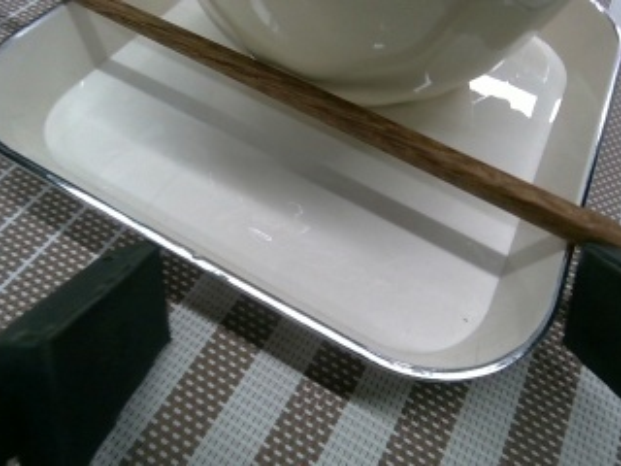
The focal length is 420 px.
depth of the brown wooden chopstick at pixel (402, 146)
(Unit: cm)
around 9.7cm

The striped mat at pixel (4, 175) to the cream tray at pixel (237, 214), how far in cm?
around 6.5cm

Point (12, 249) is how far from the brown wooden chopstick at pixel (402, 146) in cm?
around 9.9cm

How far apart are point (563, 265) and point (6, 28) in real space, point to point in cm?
around 18.3cm

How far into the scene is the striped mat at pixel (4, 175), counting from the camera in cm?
around 11.7cm

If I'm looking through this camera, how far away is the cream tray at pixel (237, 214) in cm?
around 11.2cm

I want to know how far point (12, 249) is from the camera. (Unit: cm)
around 10.7cm

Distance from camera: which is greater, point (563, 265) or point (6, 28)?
point (6, 28)

